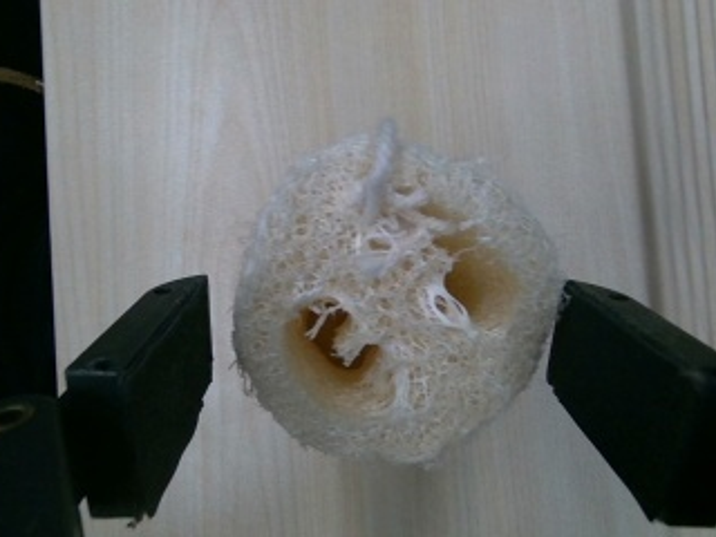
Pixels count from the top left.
**Question:** Give the depth of pixel 10,374 relative to the camera. In centimeters, please. Round it.
**Answer:** approximately 26 cm

**Question:** What's the distance from my viewpoint to pixel 97,135? In centimeters, please. Round it.
**Answer:** approximately 17 cm

**Question:** How far is pixel 522,198 from where the picture was taken? In centimeters, please. Round it.
**Answer:** approximately 17 cm

**Question:** Need the closer of pixel 193,332 and pixel 632,97 to the camera.
**Answer:** pixel 193,332

